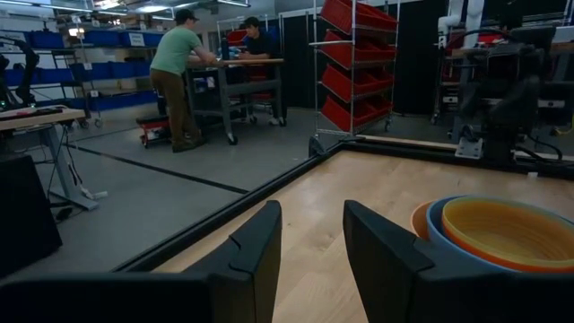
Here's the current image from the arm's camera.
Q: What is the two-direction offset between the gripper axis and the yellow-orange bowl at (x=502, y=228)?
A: right by 24.3 cm and down by 13.2 cm
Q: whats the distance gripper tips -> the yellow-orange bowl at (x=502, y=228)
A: 34.1 cm
